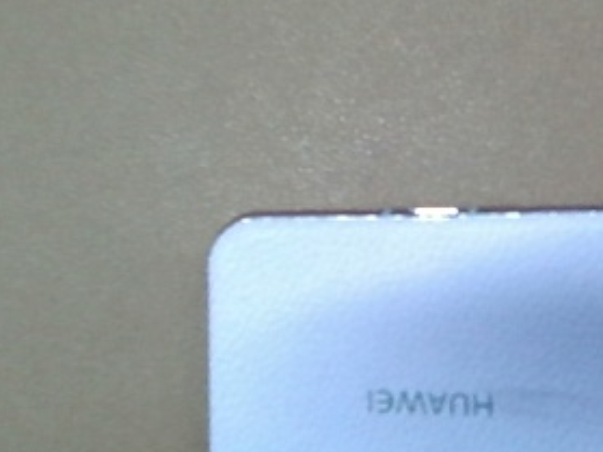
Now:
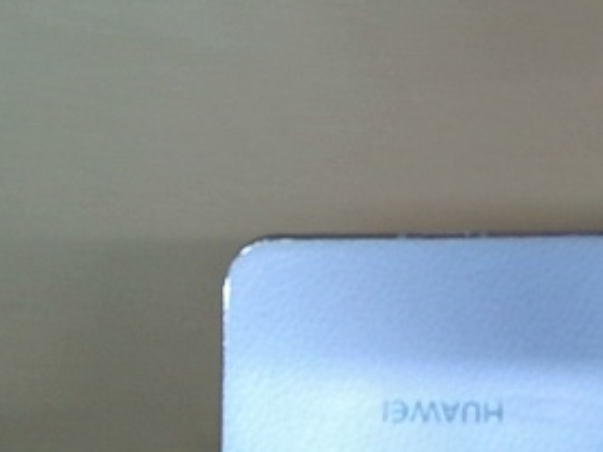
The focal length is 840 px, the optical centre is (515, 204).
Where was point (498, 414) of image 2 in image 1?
moved
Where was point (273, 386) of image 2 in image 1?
moved
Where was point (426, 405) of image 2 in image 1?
moved
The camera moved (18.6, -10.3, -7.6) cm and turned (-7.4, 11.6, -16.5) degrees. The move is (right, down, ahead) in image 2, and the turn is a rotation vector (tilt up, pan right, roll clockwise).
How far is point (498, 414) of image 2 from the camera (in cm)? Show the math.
Match in image 1: it moved, so can't triangulate
Depth ≈ 13.8 cm
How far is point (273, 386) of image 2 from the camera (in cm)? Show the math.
Match in image 1: it moved, so can't triangulate
Depth ≈ 13.8 cm
